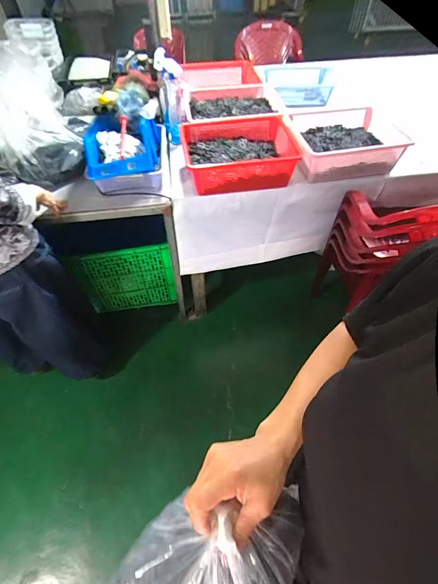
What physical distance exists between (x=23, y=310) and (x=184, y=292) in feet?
2.211

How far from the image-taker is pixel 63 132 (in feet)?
3.921

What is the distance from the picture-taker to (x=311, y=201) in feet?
3.822

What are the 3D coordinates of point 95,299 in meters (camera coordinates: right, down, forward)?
(-0.593, 0.037, 1.546)

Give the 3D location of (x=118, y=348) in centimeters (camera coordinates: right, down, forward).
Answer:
(-46.6, 26.1, 149.2)

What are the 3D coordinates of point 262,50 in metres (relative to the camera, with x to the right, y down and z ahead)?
(0.316, -1.740, 2.310)

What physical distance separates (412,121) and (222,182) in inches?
24.58

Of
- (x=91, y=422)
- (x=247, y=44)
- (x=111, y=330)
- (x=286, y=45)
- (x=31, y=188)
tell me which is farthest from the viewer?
(x=247, y=44)

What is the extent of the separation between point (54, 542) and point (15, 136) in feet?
4.437

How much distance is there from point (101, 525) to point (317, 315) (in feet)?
4.299

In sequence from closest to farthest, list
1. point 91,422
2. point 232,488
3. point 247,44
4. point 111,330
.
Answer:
1. point 232,488
2. point 91,422
3. point 111,330
4. point 247,44

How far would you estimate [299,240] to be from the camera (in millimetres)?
1346

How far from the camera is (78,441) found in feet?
4.083

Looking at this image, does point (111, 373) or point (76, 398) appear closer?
point (76, 398)

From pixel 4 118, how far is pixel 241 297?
1156 mm

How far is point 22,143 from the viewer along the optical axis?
106.3cm

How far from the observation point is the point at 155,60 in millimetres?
1179

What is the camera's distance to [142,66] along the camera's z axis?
1.488 m

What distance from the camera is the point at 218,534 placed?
0.299 metres

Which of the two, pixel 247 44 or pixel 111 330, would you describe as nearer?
pixel 111 330

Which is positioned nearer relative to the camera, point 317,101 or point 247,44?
point 317,101

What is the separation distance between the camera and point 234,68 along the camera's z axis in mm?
1459

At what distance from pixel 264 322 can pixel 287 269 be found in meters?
0.339
